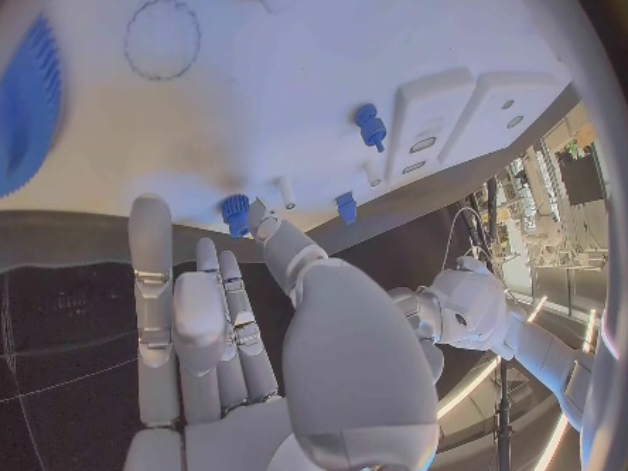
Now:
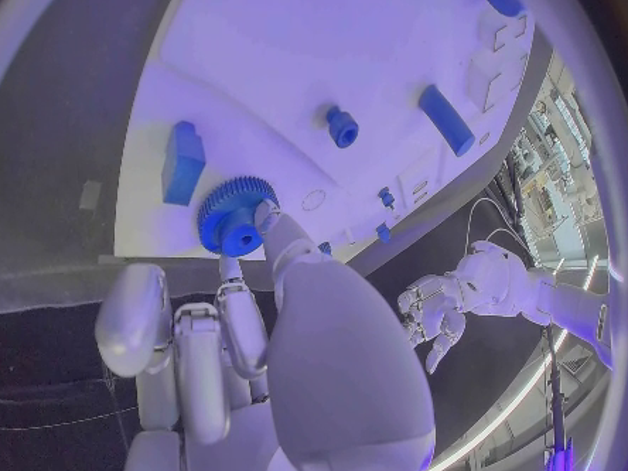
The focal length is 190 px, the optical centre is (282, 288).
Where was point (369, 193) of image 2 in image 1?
[339, 100]
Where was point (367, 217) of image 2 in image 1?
[326, 165]
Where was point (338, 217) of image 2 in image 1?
[263, 136]
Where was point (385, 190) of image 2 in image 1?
[372, 111]
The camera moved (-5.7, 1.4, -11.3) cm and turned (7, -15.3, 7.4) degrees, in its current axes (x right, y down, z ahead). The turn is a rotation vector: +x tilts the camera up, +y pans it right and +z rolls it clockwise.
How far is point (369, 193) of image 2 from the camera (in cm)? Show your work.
In image 1: (339, 100)
Lens distortion: too large to triangulate
Depth by eye ≈ 18.9 cm
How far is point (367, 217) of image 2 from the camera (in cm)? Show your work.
In image 1: (326, 165)
Lens distortion: too large to triangulate
Depth by eye ≈ 24.2 cm
